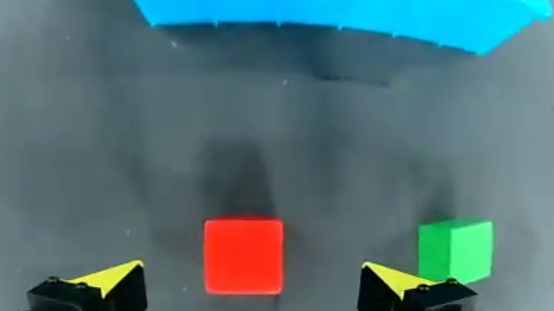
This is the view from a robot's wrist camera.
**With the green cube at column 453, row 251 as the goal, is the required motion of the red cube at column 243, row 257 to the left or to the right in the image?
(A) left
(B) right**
(B)

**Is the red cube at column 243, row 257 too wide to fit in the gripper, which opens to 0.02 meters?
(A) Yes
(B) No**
(A)

